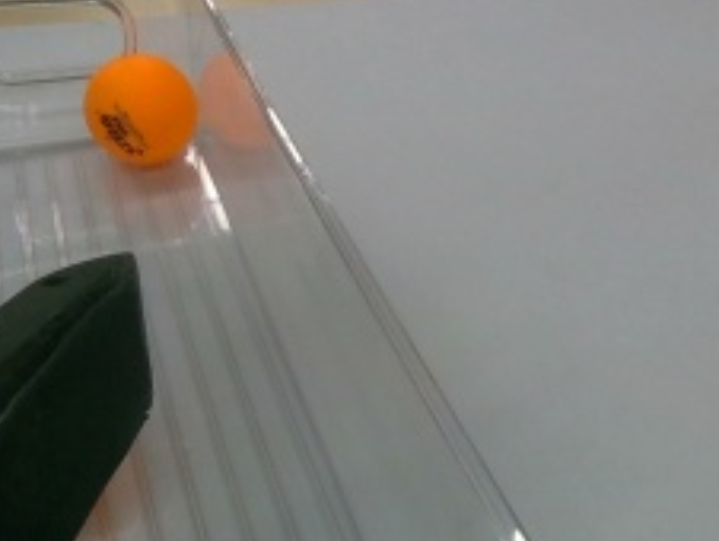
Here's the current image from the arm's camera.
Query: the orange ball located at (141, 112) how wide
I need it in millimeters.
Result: It measures about 38 mm.
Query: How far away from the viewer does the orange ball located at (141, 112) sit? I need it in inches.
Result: Its depth is about 9.5 in.
